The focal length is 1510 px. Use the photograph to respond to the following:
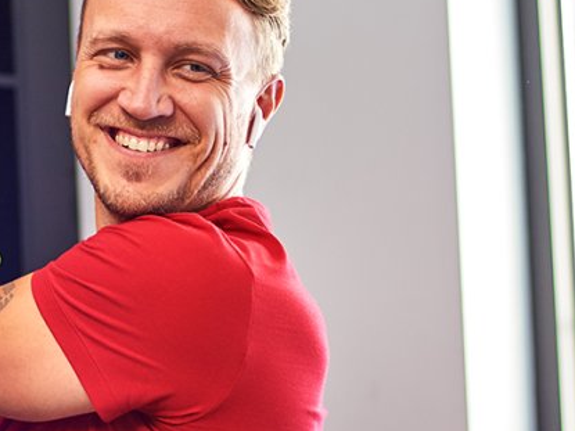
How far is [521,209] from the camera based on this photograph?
261cm

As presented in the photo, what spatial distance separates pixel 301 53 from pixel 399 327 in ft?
1.74

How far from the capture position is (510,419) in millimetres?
2519

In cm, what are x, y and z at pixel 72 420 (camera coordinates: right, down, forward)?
(-20, 19, 144)

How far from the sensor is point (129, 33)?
155 cm

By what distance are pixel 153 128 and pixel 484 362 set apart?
3.54ft

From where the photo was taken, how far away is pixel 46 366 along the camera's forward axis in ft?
4.46

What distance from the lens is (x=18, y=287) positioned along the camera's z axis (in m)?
1.42

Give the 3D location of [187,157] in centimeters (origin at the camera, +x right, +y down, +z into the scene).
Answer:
(-10, -6, 157)

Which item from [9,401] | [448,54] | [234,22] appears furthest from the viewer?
[448,54]

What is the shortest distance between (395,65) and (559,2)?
1.12 feet

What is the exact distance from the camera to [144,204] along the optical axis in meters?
1.54

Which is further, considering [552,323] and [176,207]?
[552,323]

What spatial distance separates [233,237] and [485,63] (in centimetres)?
118

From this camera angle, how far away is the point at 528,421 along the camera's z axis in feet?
8.40

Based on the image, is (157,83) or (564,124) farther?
(564,124)

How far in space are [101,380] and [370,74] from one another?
4.36 ft

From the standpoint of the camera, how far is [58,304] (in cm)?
139

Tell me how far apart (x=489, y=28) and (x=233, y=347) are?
1321mm

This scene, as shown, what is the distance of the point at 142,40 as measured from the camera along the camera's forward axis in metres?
1.55

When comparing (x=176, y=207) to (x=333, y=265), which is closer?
(x=176, y=207)

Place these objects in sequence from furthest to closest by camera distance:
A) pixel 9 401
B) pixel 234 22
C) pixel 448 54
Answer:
pixel 448 54
pixel 234 22
pixel 9 401

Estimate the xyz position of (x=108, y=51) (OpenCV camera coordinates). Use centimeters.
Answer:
(-18, -17, 158)
